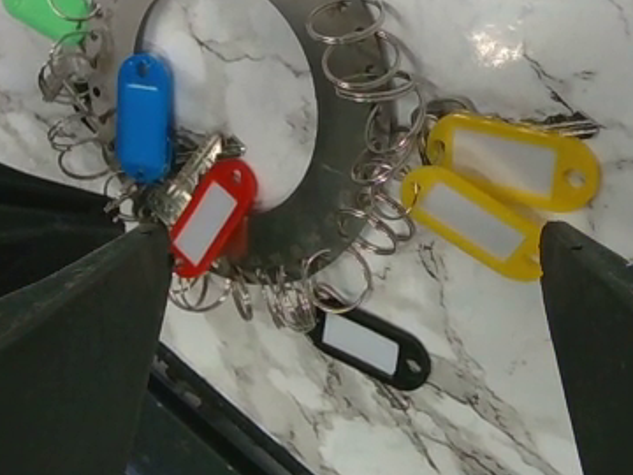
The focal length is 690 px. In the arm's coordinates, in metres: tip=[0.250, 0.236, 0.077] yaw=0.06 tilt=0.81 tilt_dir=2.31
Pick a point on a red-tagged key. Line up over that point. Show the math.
Red-tagged key: pixel (220, 204)
Where the gripper would land: (458, 175)
Error right in the picture: about -0.098 m
Error up in the picture: about -0.029 m
Picture right, in the arm's axes = (cos(yaw), sin(yaw)) = (cos(0.06), sin(0.06)) = (0.998, 0.060)
Picture up, in the arm's axes = (-sin(yaw), cos(yaw)) = (-0.060, 0.998)
Move = error right * picture right + error up * picture up = -0.098 * (0.998, 0.060) + (-0.029) * (-0.060, 0.998) = (-0.096, -0.035) m
Target = tip + move = (0.250, 0.236) + (-0.096, -0.035) = (0.154, 0.201) m
Length of the move = sqrt((-0.096)^2 + (-0.035)^2) = 0.102 m
Already lined up (within 0.02 m)? 0.102 >= 0.02, so no
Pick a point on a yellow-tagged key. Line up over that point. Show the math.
Yellow-tagged key: pixel (458, 210)
Where the gripper would land: (458, 175)
Error right in the picture: about -0.001 m
Error up in the picture: about -0.011 m
Picture right, in the arm's axes = (cos(yaw), sin(yaw)) = (cos(0.06), sin(0.06)) = (0.998, 0.060)
Picture up, in the arm's axes = (-sin(yaw), cos(yaw)) = (-0.060, 0.998)
Move = error right * picture right + error up * picture up = -0.001 * (0.998, 0.060) + (-0.011) * (-0.060, 0.998) = (0.000, -0.011) m
Target = tip + move = (0.250, 0.236) + (0.000, -0.011) = (0.250, 0.225) m
Length of the move = sqrt(0.000^2 + (-0.011)^2) = 0.011 m
Already lined up (within 0.02 m)? 0.011 < 0.02, so yes
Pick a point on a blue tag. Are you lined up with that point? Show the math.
Blue tag: pixel (146, 74)
Where the gripper would land: (458, 175)
Error right in the picture: about -0.131 m
Error up in the picture: about 0.016 m
Picture right, in the arm's axes = (cos(yaw), sin(yaw)) = (cos(0.06), sin(0.06)) = (0.998, 0.060)
Picture up, in the arm's axes = (-sin(yaw), cos(yaw)) = (-0.060, 0.998)
Move = error right * picture right + error up * picture up = -0.131 * (0.998, 0.060) + 0.016 * (-0.060, 0.998) = (-0.132, 0.008) m
Target = tip + move = (0.250, 0.236) + (-0.132, 0.008) = (0.118, 0.244) m
Length of the move = sqrt((-0.132)^2 + 0.008^2) = 0.132 m
Lined up (within 0.02 m)? 0.132 >= 0.02, so no
